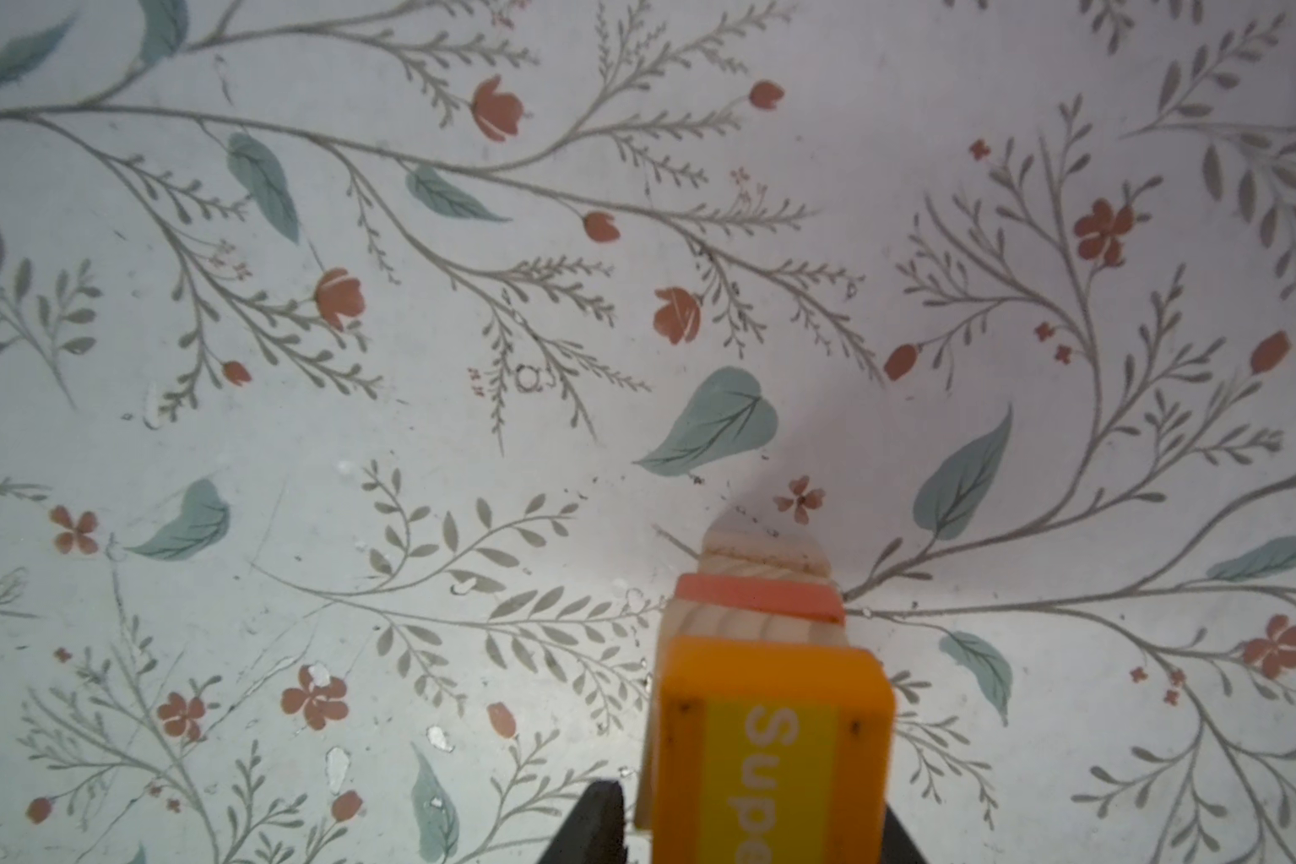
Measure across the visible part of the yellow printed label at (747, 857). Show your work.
Physical size: about 1.5 cm
Edges: (696, 854), (821, 862)
Apparent size = sqrt((821 - 696)^2 + (862 - 854)^2) = 125 px
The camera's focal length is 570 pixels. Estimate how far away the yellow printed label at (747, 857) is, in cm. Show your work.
Depth = focal length * physical size / apparent size = 570 * 1.5 / 125 = 6.8 cm
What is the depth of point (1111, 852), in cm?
15.2
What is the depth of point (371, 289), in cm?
13.0
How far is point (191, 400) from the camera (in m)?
0.134
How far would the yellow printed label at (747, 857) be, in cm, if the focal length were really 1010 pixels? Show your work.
Depth = focal length * physical size / apparent size = 1010 * 1.5 / 125 = 12.1 cm
